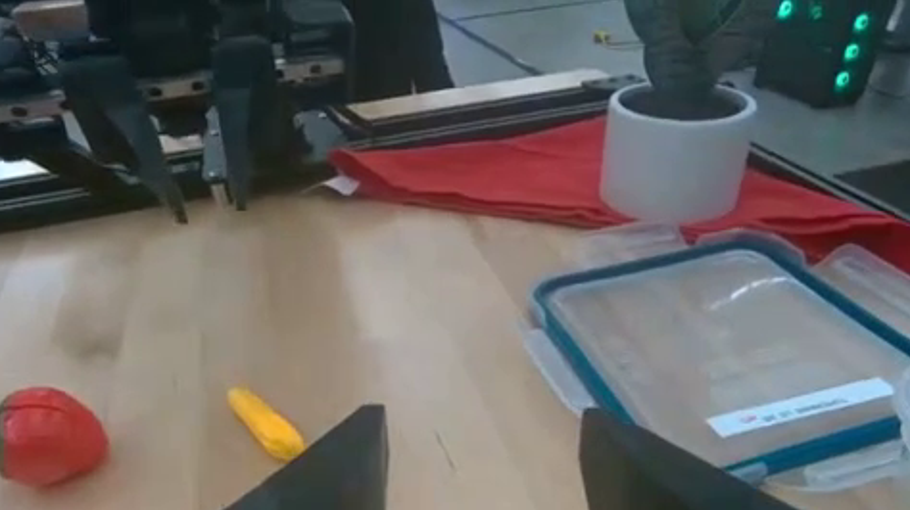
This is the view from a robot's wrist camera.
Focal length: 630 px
<question>In photo terms, if a rope tied to the red toy strawberry seen at (43, 434) is pulled rightwards, does the red toy strawberry seen at (43, 434) move away from the centre or toward the centre?</question>
<answer>Toward the centre.</answer>
<question>Which direction in the picture, left or right, would the lid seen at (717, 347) travel if it were pushed directly away from the gripper?</question>
<answer>Right.</answer>
<question>If the gripper were lined up over the red toy strawberry seen at (43, 434) but meant to reach the lid, which way should it shift in the image, right or left?</question>
<answer>Right.</answer>
<question>Going from the top of the image toward the bottom, which do you get to later: the red toy strawberry seen at (43, 434) or the lid?</question>
<answer>The red toy strawberry.</answer>
